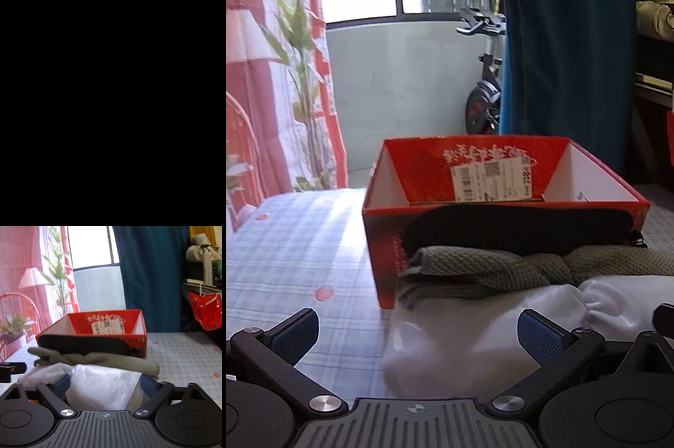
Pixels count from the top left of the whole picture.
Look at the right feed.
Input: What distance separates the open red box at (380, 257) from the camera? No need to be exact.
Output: 30 centimeters
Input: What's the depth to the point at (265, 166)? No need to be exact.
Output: 61 centimeters
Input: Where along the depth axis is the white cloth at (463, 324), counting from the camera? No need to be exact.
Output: 21 centimeters
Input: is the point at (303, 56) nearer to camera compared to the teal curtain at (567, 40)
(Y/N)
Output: N
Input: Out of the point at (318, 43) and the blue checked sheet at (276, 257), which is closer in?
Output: the blue checked sheet at (276, 257)
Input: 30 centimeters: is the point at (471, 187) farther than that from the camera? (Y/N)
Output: Y
